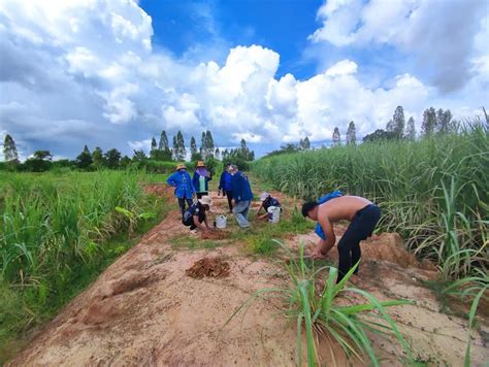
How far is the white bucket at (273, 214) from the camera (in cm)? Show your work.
Opposite edges: (274, 206), (274, 223)
Physical size ≈ 34.5 cm
Size in pixels = 223 - 206 = 17 px
Focal length ≈ 250 px
Distance from the camera = focal length * physical size / size in pixels = 250 * 34.5 / 17 = 507.4 cm
